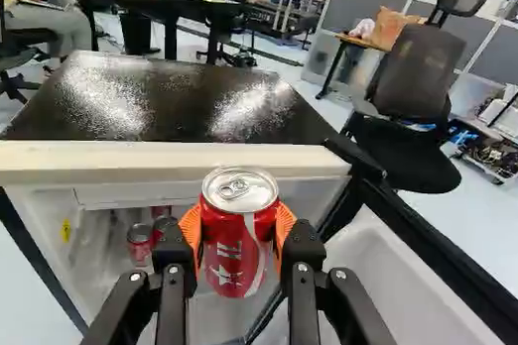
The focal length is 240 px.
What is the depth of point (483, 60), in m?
2.488
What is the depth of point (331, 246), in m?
0.307
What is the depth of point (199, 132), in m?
0.329
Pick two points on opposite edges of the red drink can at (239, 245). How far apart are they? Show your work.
Physical size ≈ 10.8 cm
Edge pixels: (239, 168), (239, 296)
Apparent size = 296 − 168 = 128 px
